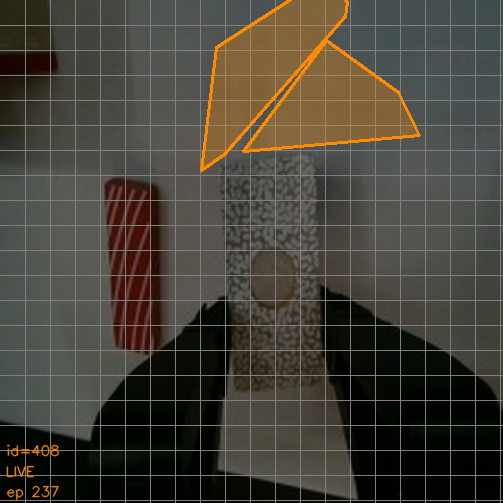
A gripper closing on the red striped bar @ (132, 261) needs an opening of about 0.03m.
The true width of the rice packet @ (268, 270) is 0.03m.
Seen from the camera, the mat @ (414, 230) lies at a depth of 0.17m.
